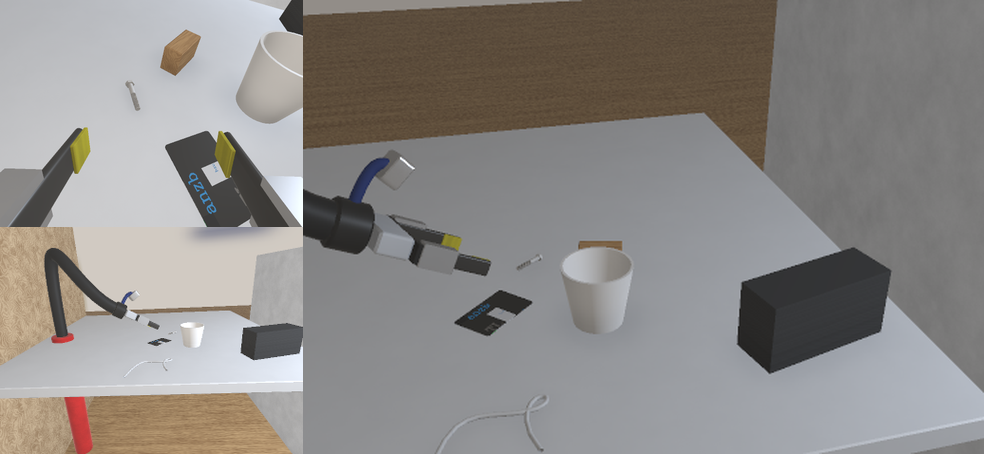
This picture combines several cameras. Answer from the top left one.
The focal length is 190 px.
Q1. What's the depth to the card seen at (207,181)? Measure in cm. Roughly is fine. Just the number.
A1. 17

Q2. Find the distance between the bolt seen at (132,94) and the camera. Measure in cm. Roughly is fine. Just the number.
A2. 22

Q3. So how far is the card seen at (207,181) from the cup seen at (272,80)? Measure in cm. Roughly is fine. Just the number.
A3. 11

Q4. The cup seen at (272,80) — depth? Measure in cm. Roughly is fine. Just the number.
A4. 18

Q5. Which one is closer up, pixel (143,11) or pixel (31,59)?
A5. pixel (31,59)

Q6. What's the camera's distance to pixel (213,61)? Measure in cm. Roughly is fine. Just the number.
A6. 29

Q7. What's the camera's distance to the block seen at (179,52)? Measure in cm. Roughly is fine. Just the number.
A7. 23

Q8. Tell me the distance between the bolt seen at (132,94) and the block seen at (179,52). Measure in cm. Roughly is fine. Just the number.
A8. 8

